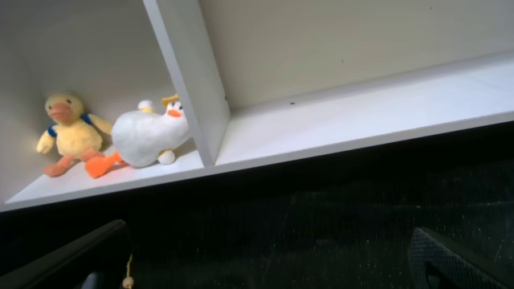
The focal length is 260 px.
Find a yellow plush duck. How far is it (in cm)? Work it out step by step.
Pixel: (74, 132)
Edge pixels: (67, 169), (81, 101)
Span in pixels = √((81 − 67)² + (169 − 101)²) = 69 px
Real span ≈ 11.5 cm
Distance from the camera = focal length × real span ÷ span in pixels = 260 × 11.5 ÷ 69 = 43.3 cm
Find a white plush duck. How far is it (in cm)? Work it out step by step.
Pixel: (148, 133)
Edge pixels: (131, 112), (141, 166)
Span in pixels = √((141 − 131)² + (166 − 112)²) = 55 px
Real span ≈ 7.4 cm
Distance from the camera = focal length × real span ÷ span in pixels = 260 × 7.4 ÷ 55 = 35.0 cm
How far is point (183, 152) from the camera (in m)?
0.36
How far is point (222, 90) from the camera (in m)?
0.45
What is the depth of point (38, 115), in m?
0.43
